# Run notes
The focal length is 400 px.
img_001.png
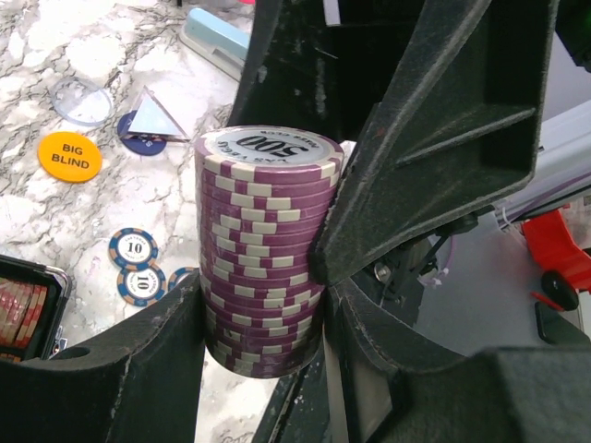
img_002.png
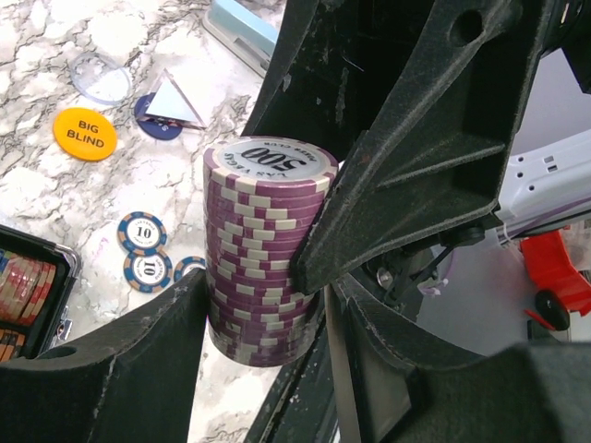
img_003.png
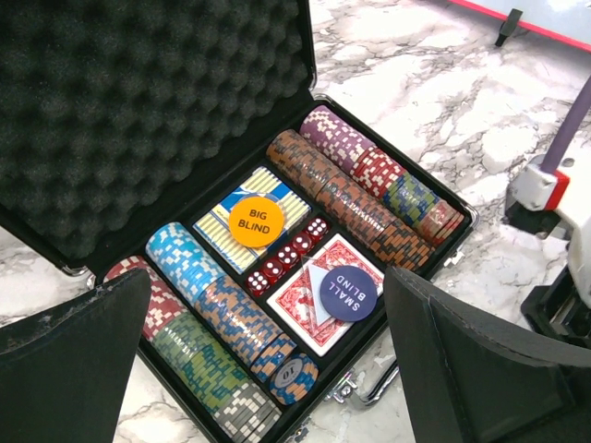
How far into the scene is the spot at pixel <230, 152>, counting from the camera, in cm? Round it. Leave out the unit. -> 38
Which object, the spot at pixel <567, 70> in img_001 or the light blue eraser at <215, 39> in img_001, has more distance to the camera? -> spot at pixel <567, 70> in img_001
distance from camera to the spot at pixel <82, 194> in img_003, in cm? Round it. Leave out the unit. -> 30
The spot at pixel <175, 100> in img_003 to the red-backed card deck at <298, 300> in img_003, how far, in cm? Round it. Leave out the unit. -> 19
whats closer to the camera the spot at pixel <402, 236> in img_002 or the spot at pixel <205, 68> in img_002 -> spot at pixel <402, 236> in img_002
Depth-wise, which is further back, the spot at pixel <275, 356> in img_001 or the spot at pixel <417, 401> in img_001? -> spot at pixel <275, 356> in img_001
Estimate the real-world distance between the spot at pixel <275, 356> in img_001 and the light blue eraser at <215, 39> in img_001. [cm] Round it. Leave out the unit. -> 44
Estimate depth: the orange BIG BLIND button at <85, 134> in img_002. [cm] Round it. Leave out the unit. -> 33
